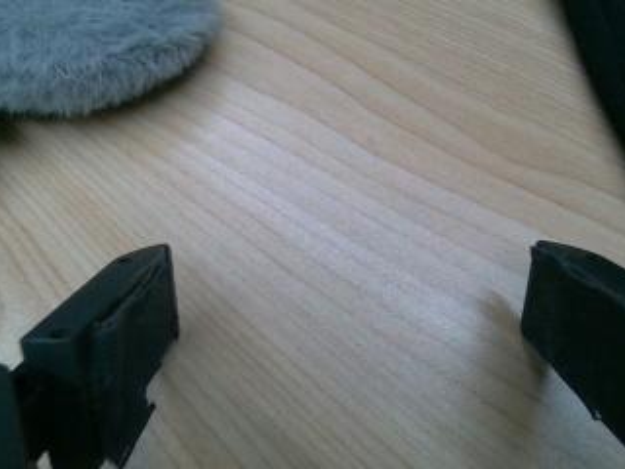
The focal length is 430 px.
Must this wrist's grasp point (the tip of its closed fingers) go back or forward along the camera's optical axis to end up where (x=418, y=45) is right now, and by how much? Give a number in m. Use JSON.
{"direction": "forward", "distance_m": 0.036}

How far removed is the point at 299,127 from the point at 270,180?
21 mm

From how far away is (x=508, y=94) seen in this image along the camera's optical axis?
0.137 meters

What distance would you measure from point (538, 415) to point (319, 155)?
0.278ft

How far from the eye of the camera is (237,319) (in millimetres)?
101

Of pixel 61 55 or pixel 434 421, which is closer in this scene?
pixel 434 421

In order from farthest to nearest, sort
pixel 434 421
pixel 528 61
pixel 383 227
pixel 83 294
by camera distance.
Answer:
pixel 528 61
pixel 383 227
pixel 434 421
pixel 83 294

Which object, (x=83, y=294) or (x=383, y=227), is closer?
(x=83, y=294)

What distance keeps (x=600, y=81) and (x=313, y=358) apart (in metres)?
0.127

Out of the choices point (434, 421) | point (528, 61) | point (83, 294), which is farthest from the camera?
point (528, 61)

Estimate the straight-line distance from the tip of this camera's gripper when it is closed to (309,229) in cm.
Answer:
1.2

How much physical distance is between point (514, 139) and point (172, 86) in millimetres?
109

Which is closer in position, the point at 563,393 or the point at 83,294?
the point at 83,294

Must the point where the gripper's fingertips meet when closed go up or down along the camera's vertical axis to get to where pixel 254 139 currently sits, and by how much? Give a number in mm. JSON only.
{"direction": "up", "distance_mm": 35}

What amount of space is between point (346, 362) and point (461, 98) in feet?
0.303

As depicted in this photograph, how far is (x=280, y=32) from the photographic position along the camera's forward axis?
15.2 cm

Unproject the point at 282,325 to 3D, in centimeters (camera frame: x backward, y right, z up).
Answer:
(-10.0, -0.7, -2.1)

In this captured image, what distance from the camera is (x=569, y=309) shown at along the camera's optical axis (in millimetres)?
73

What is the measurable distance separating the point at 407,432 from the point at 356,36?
5.06 inches

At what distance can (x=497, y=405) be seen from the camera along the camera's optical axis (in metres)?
0.092

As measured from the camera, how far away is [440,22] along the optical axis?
0.509 feet

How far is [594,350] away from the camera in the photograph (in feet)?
0.224

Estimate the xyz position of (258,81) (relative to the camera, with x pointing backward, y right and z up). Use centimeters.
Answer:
(-14.0, -1.8, 5.1)

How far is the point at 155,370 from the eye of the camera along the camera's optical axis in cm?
7.7

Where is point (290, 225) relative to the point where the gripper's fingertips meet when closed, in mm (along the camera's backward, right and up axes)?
(-1, -15, 9)

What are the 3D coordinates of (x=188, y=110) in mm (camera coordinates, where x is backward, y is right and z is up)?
(-134, -39, 39)

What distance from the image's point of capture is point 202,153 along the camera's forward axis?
0.125 meters
